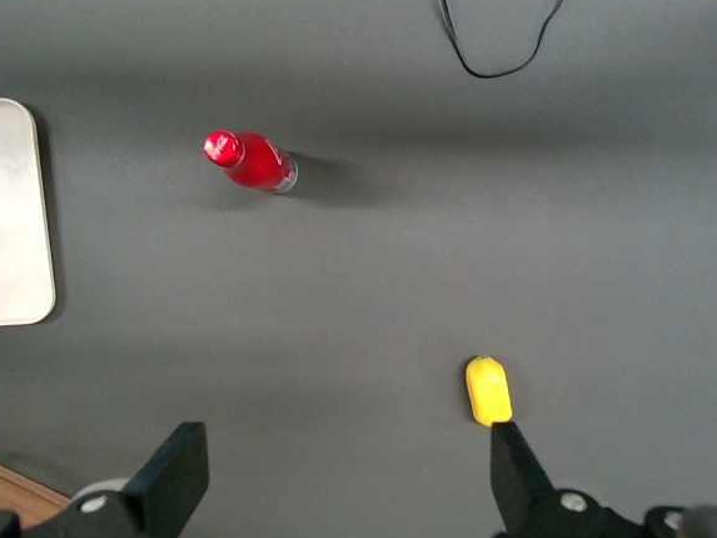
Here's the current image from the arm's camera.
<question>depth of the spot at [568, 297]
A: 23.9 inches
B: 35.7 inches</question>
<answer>A</answer>
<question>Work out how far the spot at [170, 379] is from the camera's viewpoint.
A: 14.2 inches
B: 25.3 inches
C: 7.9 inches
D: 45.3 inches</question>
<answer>B</answer>
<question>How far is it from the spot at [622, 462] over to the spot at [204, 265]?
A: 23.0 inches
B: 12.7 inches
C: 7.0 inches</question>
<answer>A</answer>
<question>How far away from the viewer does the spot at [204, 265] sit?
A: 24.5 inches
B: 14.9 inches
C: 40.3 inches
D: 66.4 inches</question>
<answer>A</answer>
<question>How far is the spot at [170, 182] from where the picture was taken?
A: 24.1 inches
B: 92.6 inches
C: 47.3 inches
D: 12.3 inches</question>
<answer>A</answer>
